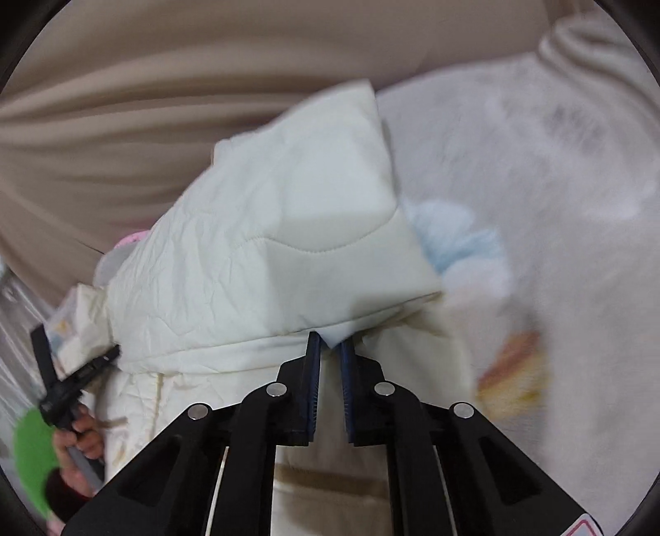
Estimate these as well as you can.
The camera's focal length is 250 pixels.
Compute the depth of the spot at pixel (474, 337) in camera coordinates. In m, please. Somewhere near 0.108 metres.
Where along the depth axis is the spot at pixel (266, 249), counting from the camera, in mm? It's 144 millimetres away.
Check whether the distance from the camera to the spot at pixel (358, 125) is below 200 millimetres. yes
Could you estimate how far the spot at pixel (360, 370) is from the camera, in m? It's about 0.090 metres away.
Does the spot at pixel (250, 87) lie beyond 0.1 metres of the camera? yes
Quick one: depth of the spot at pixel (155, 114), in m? The camera is 0.227 metres from the spot at pixel (155, 114).
